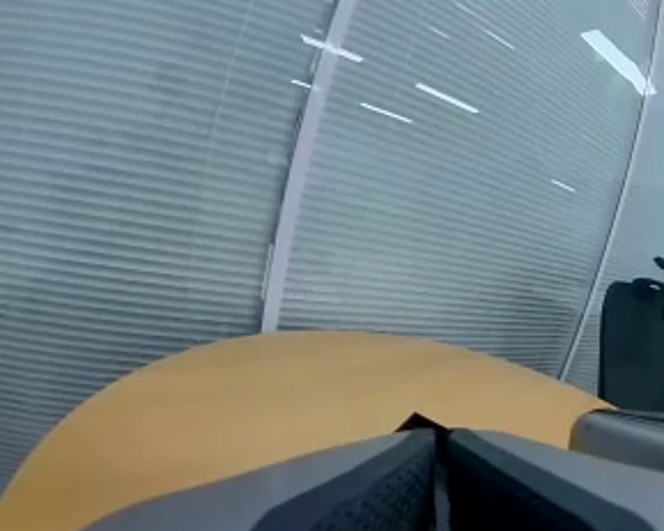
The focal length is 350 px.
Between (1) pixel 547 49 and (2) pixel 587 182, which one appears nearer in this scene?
(1) pixel 547 49

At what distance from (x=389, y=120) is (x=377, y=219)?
215 mm

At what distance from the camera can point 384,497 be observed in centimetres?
7.7

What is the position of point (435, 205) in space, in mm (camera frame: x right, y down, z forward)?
(237, -142, 780)

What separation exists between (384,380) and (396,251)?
0.312 m

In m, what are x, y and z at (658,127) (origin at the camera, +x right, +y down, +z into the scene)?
(1.232, -0.571, 0.909)

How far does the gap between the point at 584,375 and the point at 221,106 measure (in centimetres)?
151.6

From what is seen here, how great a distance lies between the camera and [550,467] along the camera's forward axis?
6.5 centimetres

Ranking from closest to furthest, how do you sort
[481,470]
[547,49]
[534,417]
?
[481,470]
[534,417]
[547,49]

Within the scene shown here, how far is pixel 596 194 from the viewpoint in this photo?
908 millimetres

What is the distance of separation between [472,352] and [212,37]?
0.857 m

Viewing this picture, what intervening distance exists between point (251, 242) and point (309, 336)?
22.1 cm

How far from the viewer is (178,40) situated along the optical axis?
0.571 meters

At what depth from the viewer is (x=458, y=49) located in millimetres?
685

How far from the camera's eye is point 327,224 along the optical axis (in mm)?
732

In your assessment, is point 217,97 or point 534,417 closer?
point 534,417

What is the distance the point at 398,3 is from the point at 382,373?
756 millimetres

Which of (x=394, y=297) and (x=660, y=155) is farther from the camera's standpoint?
(x=660, y=155)

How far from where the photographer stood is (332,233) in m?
0.740

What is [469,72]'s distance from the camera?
2.318ft

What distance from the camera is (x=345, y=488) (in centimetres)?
7.4

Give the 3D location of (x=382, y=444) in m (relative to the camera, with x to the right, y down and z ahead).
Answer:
(0.013, 0.053, 0.095)

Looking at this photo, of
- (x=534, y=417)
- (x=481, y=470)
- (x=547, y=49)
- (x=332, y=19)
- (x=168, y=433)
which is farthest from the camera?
(x=547, y=49)
